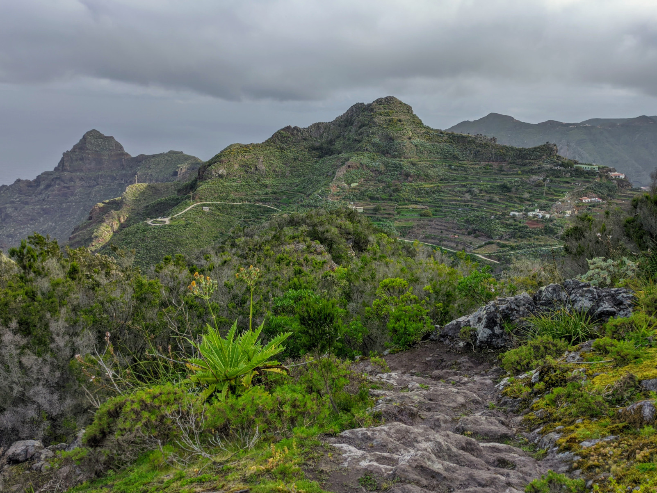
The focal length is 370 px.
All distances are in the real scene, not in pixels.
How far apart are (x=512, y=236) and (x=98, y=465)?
54.2 meters

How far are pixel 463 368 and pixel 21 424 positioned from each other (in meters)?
7.62

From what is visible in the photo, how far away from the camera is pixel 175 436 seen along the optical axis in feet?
12.3

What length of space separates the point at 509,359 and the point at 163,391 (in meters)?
4.44

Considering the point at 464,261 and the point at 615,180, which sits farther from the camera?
the point at 615,180

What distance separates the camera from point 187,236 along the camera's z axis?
5768 centimetres

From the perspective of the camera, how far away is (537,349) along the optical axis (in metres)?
5.03

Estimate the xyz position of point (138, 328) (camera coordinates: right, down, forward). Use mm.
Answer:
(-3742, 1633, 7393)

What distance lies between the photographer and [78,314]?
25.9 ft

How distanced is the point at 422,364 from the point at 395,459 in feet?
11.7

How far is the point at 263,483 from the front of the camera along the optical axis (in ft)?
8.79

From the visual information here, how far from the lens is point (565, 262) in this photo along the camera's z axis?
931 centimetres

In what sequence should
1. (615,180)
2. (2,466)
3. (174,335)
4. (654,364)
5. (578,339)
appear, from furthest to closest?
(615,180) → (174,335) → (578,339) → (2,466) → (654,364)

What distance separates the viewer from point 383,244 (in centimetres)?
2114

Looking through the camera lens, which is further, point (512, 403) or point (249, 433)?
point (512, 403)

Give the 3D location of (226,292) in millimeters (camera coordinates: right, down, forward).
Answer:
(-2767, 1270, 10125)

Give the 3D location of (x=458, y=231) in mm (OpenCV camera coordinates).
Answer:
(20375, -2303, 56102)

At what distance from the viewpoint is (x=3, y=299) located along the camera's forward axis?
280 inches

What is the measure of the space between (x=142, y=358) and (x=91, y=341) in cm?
102

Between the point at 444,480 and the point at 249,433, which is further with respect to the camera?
the point at 249,433

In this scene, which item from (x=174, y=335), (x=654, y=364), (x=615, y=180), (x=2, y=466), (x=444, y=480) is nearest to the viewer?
(x=444, y=480)

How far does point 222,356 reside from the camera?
14.8 ft

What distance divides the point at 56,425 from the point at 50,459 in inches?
126
